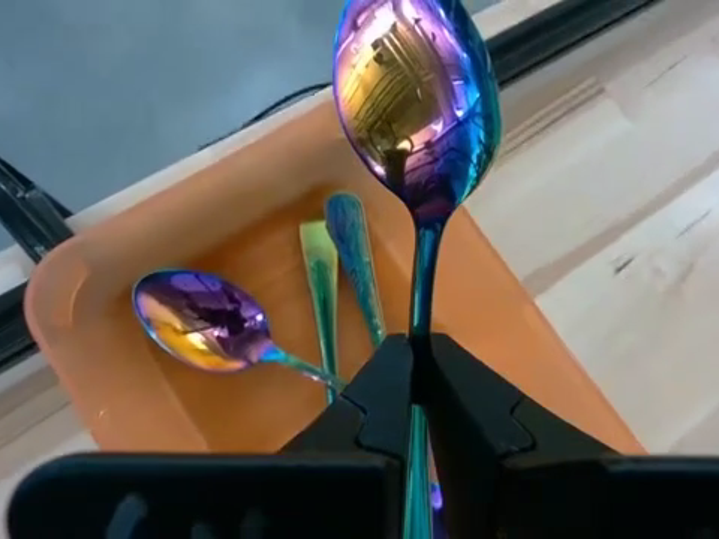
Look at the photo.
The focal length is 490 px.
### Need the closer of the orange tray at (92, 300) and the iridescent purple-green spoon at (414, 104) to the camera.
The iridescent purple-green spoon

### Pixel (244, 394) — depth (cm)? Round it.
20cm

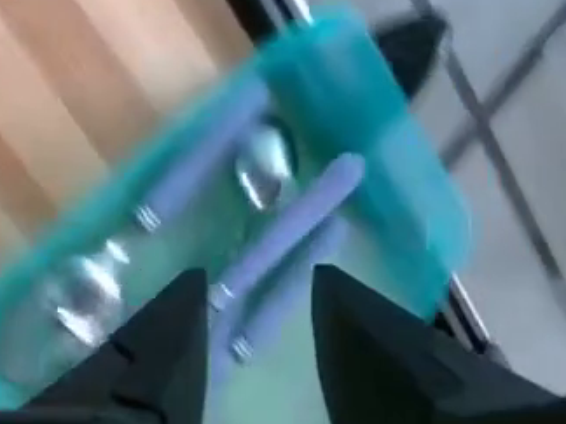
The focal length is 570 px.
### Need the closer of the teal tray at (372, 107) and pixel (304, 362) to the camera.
The teal tray at (372, 107)

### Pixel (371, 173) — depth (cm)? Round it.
26cm

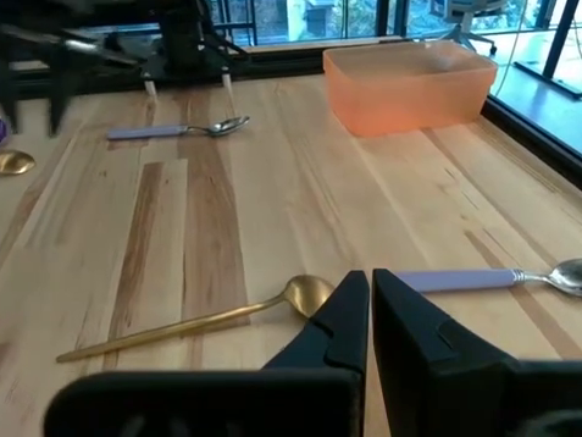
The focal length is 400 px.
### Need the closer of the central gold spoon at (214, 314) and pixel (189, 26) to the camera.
The central gold spoon at (214, 314)

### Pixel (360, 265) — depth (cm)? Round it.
30cm

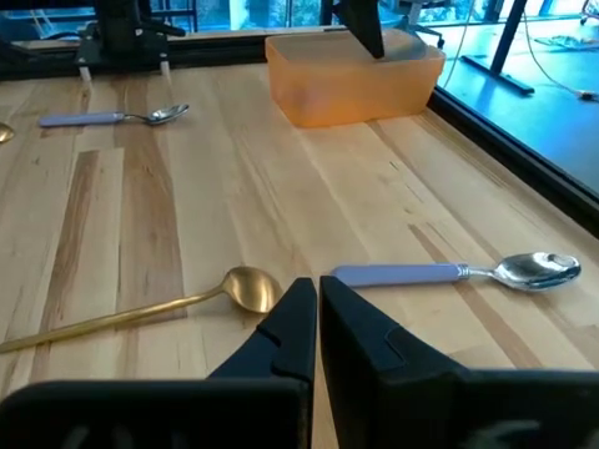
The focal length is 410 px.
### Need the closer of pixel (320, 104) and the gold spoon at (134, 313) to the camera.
The gold spoon at (134, 313)

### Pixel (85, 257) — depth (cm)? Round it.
28cm

